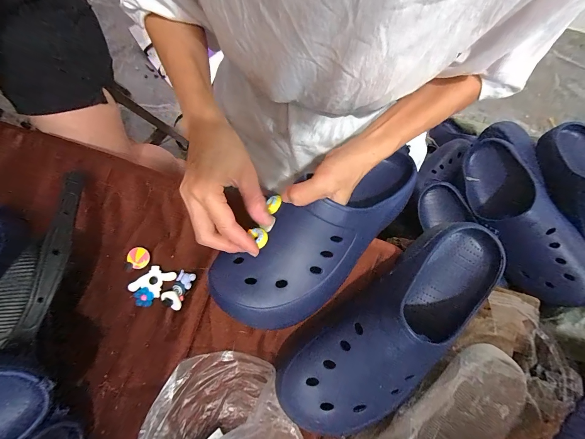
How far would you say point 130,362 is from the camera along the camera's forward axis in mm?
361

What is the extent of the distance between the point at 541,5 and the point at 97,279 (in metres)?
0.522

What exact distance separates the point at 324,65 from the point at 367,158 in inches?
3.92

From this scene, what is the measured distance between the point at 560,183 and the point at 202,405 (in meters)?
0.672

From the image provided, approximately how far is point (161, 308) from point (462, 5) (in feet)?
1.405

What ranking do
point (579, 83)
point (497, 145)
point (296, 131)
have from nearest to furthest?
point (296, 131) < point (497, 145) < point (579, 83)

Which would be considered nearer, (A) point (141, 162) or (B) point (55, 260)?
(B) point (55, 260)

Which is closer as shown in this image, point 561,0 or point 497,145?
point 561,0

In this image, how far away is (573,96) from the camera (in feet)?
3.962

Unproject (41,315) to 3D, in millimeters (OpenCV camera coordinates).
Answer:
(-262, 100, 294)

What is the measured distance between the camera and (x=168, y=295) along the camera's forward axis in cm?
36.2

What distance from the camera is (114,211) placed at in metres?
0.388

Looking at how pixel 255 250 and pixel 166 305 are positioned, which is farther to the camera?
pixel 166 305

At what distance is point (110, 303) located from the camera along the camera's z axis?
36.9cm

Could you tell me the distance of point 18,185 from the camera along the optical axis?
387 mm

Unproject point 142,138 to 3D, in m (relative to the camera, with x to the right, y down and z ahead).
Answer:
(-0.552, -0.300, 1.038)

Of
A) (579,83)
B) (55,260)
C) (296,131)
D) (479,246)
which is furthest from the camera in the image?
(579,83)

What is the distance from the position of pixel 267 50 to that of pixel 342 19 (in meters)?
0.088

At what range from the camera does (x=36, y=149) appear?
406 millimetres

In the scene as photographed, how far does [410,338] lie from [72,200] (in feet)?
1.335

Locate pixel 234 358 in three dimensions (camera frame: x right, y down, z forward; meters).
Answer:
(-0.073, 0.175, 0.355)

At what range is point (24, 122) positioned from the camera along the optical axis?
3.718 feet

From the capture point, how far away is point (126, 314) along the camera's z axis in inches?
14.43
